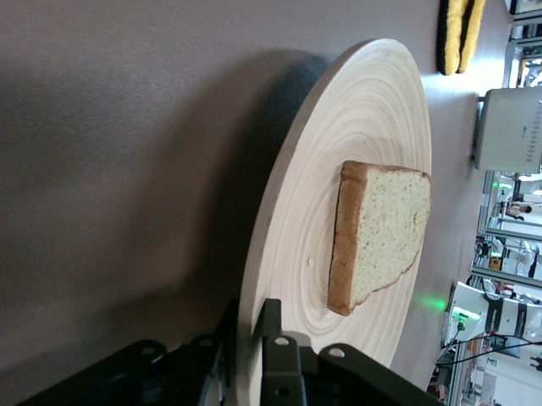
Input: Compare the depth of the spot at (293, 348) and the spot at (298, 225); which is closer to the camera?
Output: The spot at (293, 348).
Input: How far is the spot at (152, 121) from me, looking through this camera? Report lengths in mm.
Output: 134 mm.
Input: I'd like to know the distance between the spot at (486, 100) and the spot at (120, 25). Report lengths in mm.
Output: 1114 mm.
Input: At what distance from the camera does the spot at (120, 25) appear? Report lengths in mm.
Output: 119 mm.
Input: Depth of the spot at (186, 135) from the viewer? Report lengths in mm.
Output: 149 mm.
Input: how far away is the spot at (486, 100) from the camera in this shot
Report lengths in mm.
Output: 962 mm.
